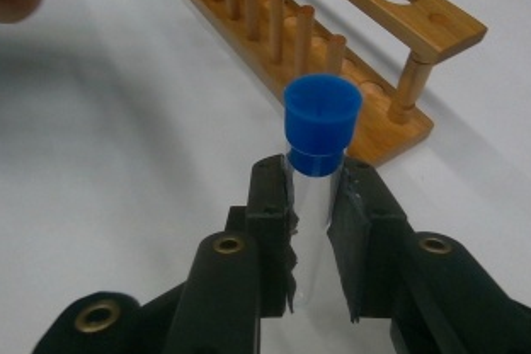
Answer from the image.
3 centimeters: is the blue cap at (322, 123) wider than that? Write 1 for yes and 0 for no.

0

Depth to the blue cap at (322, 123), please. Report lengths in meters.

0.064

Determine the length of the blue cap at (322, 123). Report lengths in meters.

0.021

